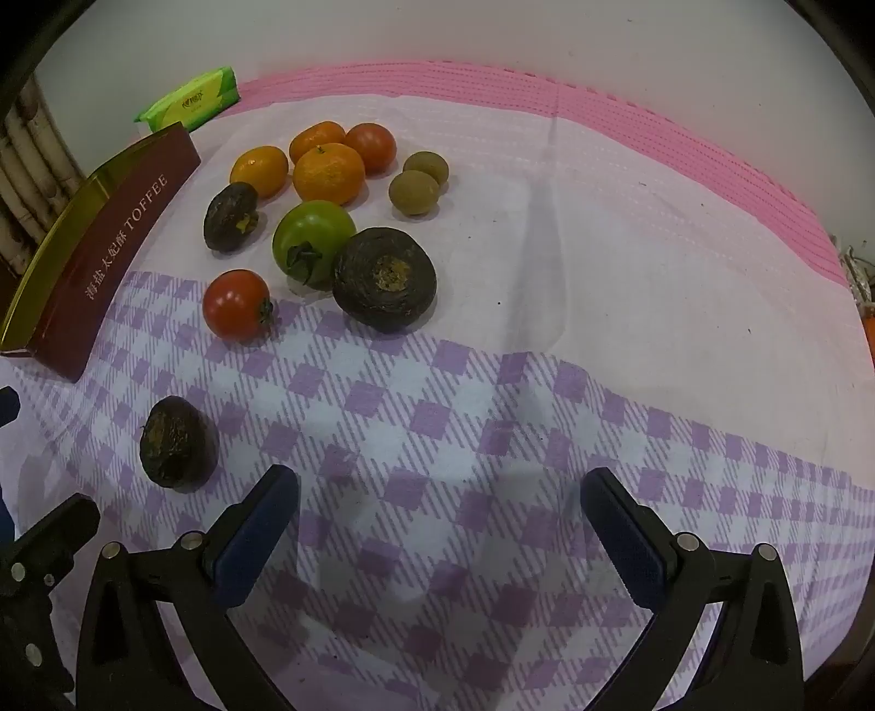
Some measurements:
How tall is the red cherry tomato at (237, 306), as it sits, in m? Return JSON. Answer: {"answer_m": 0.026}
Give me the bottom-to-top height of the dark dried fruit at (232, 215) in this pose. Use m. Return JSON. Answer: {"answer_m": 0.028}
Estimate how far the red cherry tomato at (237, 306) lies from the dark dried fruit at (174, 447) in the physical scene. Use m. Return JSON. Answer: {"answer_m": 0.061}
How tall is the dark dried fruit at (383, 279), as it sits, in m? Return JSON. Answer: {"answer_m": 0.028}
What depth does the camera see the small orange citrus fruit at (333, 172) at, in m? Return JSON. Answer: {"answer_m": 0.146}
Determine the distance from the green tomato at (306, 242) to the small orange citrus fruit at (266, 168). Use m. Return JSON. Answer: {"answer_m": 0.094}
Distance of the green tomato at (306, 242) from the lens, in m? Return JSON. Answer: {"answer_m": 0.120}
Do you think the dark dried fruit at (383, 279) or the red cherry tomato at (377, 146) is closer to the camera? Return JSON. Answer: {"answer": "dark dried fruit"}
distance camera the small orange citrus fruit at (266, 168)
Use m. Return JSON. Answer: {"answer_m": 0.156}
